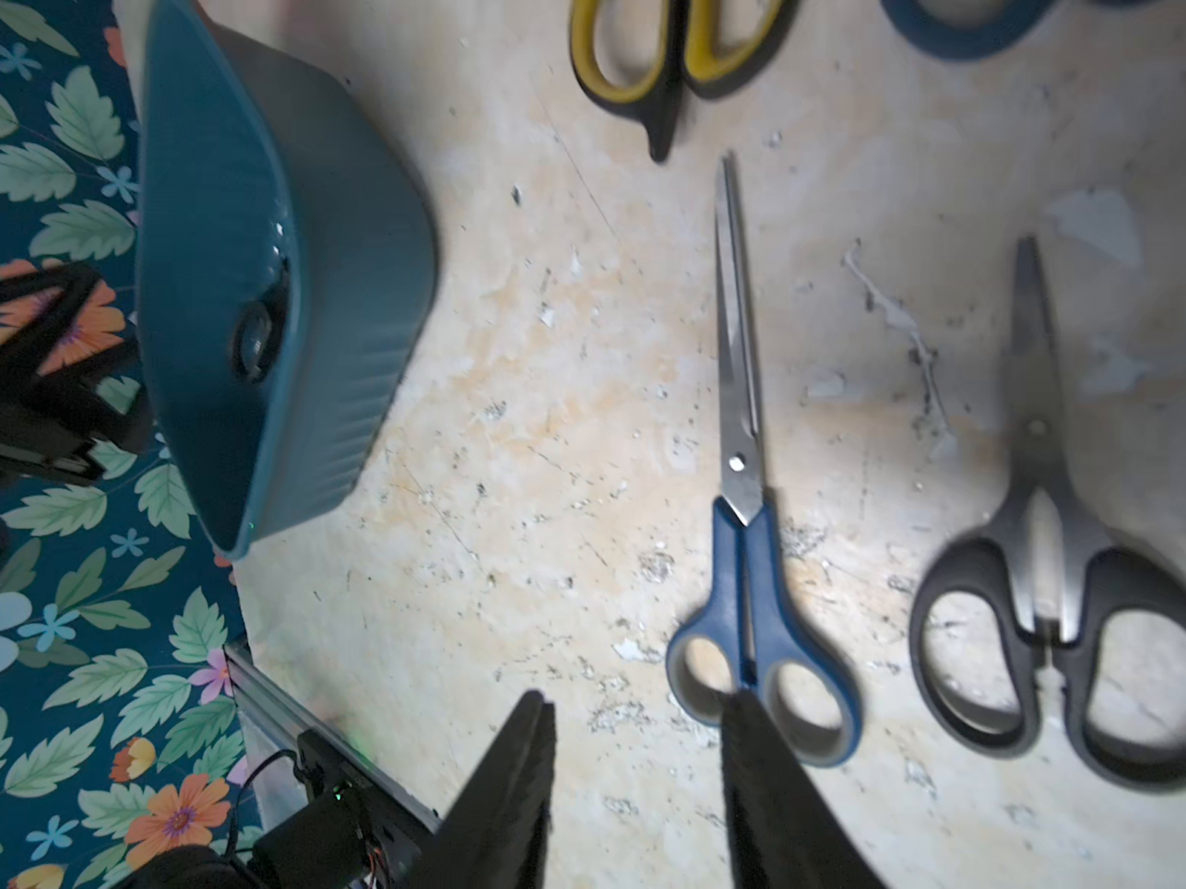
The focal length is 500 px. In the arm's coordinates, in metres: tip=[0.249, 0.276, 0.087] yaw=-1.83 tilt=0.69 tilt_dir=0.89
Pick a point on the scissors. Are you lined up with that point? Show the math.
Scissors: pixel (1115, 581)
Where the gripper would land if lowered vertically: (764, 571)
Error right in the picture ≈ 0.076 m
Error up in the picture ≈ 0.018 m (as if seen from straight overhead; perspective puts the point's pixel below the landing spot)
Picture right, in the arm's axes = (cos(yaw), sin(yaw)) = (cos(-1.83), sin(-1.83)) = (-0.256, -0.967)
Picture up, in the arm's axes = (-sin(yaw), cos(yaw)) = (0.967, -0.256)
Move = error right · picture right + error up · picture up = 0.076 · (-0.256, -0.967) + 0.018 · (0.967, -0.256) = (-0.002, -0.078) m
New position = tip + move = (0.249, 0.276) + (-0.002, -0.078) = (0.247, 0.198) m
Distance to move = √((-0.002)² + (-0.078)²) = 0.078 m
Lined up (within 0.02 m)? 0.078 ≥ 0.02, so no
